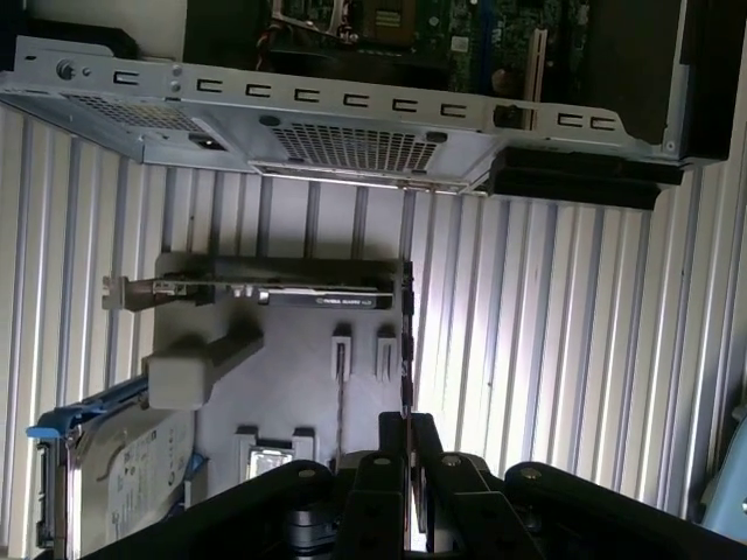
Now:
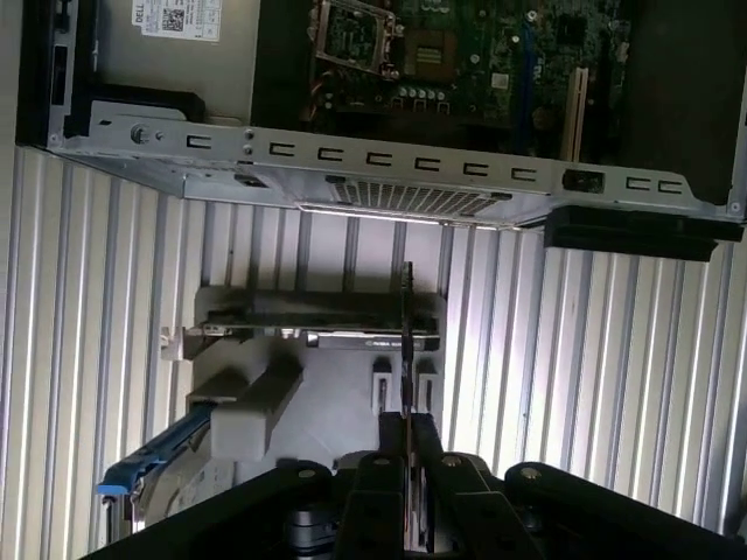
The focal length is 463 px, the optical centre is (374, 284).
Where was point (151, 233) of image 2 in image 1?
[111, 199]
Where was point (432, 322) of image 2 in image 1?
[390, 284]
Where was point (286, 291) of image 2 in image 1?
[247, 257]
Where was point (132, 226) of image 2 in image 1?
[92, 192]
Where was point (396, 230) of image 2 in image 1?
[357, 197]
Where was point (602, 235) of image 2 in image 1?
[543, 179]
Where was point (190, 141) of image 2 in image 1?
[118, 77]
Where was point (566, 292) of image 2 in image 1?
[529, 258]
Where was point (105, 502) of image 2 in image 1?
[40, 448]
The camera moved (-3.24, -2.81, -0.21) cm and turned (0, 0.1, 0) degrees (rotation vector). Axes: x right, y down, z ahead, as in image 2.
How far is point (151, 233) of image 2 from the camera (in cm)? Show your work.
Match in image 1: (111, 199)
Lens distortion: small
With the camera's turn undone = (111, 199) rotated by (0, -0.1, 0) degrees = (110, 199)
Disparity in x = 110 − 151 = -41 px
Pixels from centre = 110 − 374 = -264 px
Depth = (focal length × move right − pixels from centre × move ahead) ÷ disparity = (463 × (-3.24) − (-264) × (-0.21)) ÷ (-41) = (-1500.12 − 55.44) ÷ (-41) = -1555.56 ÷ (-41) = 37.9 cm
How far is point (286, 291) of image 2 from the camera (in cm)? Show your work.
Match in image 1: (247, 257)
Lens distortion: small
With the camera's turn undone = (247, 257) rotated by (0, -0.1, 0) degrees = (246, 257)
Disparity in x = 246 − 286 = -40 px
Pixels from centre = 246 − 374 = -128 px
Depth = (focal length × move right − pixels from centre × move ahead) ÷ disparity = (463 × (-3.24) − (-128) × (-0.21)) ÷ (-40) = (-1500.12 − 26.88) ÷ (-40) = -1527 ÷ (-40) = 38.2 cm
